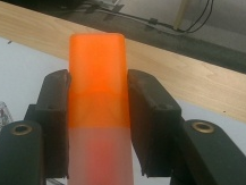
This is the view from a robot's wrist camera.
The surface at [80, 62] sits 8.8 cm from the camera.
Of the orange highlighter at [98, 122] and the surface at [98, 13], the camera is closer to the orange highlighter at [98, 122].
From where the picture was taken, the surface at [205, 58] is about 141.0 cm away.
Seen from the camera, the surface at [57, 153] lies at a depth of 7.2 cm.
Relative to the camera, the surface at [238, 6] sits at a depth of 181.6 cm.
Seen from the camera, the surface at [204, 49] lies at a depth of 145.7 cm.
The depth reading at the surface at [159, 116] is 7.3 cm.
